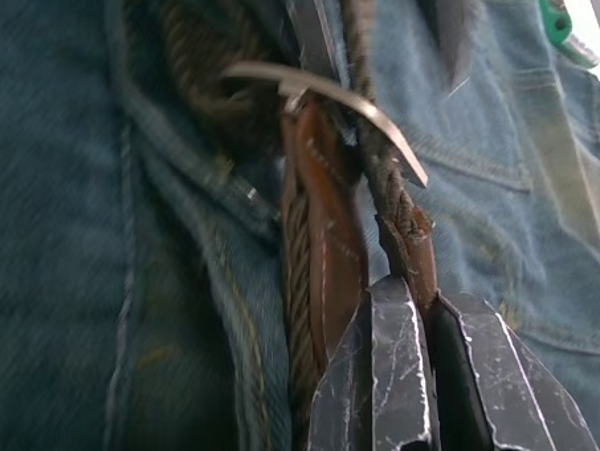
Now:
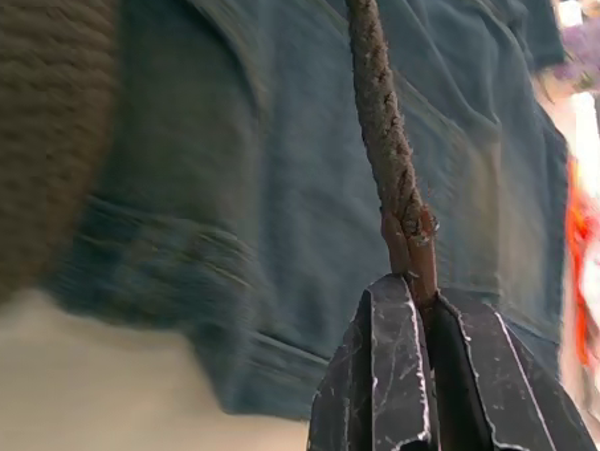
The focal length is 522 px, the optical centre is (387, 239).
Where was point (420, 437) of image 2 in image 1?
on the gripper
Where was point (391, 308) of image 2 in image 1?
on the gripper
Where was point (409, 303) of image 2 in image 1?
on the gripper
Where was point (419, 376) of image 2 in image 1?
on the gripper
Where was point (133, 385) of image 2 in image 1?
out of view
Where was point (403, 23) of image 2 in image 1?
out of view
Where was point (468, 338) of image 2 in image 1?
on the gripper
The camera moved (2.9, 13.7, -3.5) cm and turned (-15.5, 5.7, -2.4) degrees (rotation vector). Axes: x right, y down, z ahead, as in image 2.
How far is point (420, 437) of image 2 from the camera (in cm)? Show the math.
Same point in image 1: it moves with the camera, so can't triangulate
Estimated depth ≈ 5.8 cm
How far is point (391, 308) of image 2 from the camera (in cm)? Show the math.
Same point in image 1: it moves with the camera, so can't triangulate
Estimated depth ≈ 8.0 cm
